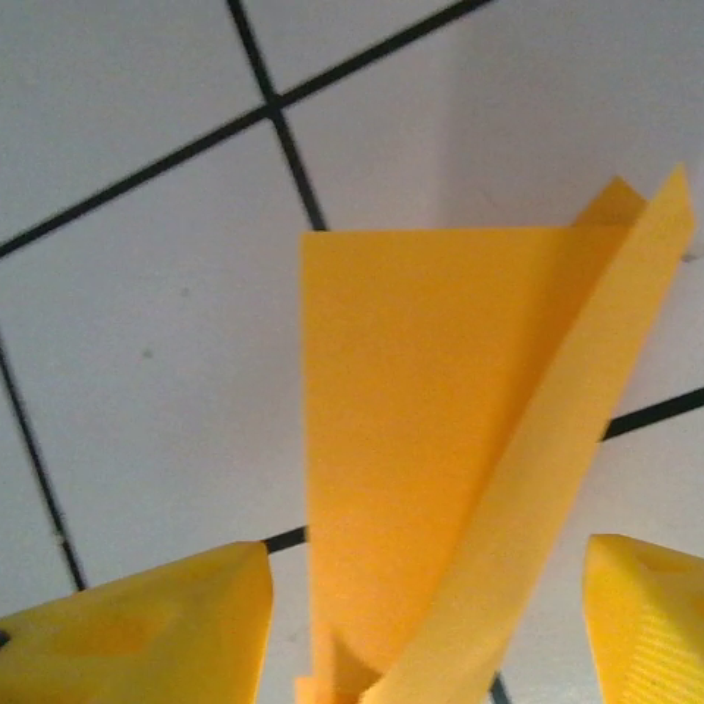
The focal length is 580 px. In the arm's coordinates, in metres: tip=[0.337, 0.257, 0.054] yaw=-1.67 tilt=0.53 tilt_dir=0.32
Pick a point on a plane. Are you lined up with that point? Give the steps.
Plane: pixel (412, 442)
Spot straight below the gripper: (460, 517)
Gap right in the picture ≈ -0.010 m
Gap up in the picture ≈ 0.016 m
Picture right, in the arm's axes = (cos(yaw), sin(yaw)) = (cos(-1.67), sin(-1.67)) = (-0.099, -0.995)
Picture up, in the arm's axes = (-sin(yaw), cos(yaw)) = (0.995, -0.099)
Move = gap right × picture right + gap up × picture up = -0.010 × (-0.099, -0.995) + 0.016 × (0.995, -0.099) = (0.017, 0.008) m
Target = tip + move = (0.337, 0.257) + (0.017, 0.008) = (0.354, 0.265) m
Distance to move = √(0.017² + 0.008²) = 0.019 m
Lined up (within 0.02 m)? 0.019 < 0.02, so yes
